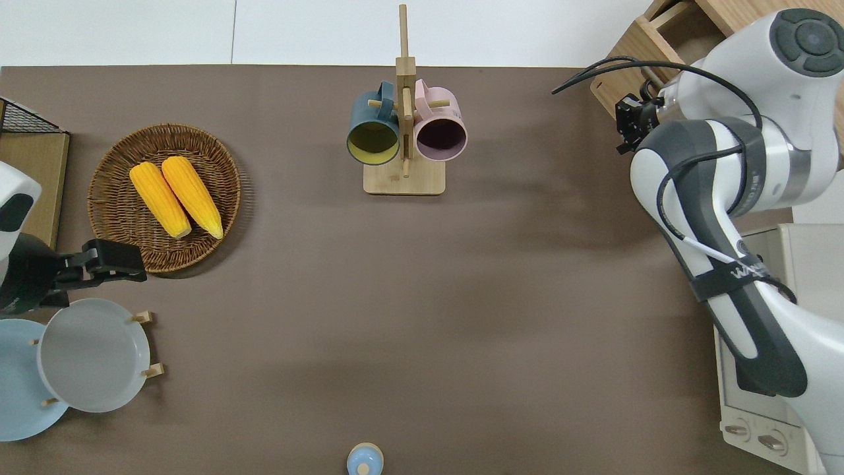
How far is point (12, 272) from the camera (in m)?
0.36
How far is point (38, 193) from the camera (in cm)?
35.8
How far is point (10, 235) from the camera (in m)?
0.35
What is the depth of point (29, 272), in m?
0.38
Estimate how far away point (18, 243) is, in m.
0.38
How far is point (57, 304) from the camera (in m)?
0.50
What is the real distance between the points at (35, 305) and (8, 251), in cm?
7.3
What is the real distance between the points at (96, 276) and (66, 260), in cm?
3.9
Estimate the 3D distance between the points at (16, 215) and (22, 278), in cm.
5.9
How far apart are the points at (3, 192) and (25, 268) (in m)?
0.07
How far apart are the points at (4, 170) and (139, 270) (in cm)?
15.4
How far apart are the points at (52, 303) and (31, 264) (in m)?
0.14
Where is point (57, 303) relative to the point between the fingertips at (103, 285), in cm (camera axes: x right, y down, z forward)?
-3.7, 1.8, -1.8
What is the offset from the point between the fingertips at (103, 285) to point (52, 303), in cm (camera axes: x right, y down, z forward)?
-3.7, 1.7, -2.6
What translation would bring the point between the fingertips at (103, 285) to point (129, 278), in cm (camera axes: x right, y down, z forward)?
4.8, -1.0, -2.7
